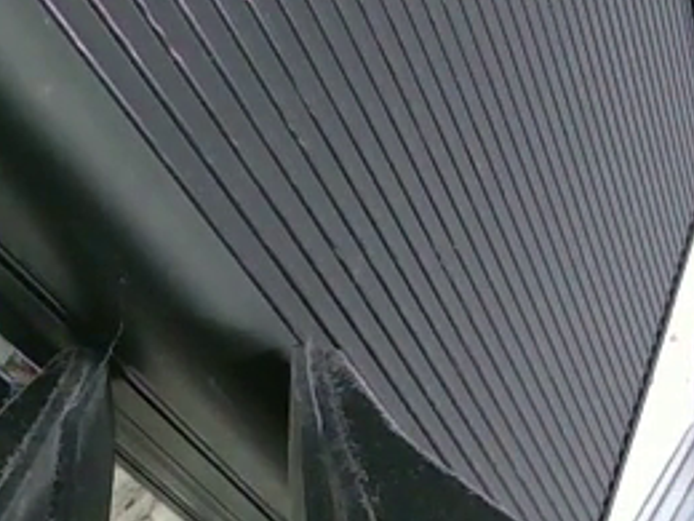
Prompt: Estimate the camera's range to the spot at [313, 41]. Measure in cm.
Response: ~14.1 centimeters

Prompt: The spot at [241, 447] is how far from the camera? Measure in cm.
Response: ~15.9 centimeters

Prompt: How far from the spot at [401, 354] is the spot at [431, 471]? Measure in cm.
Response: ~8.1 centimeters

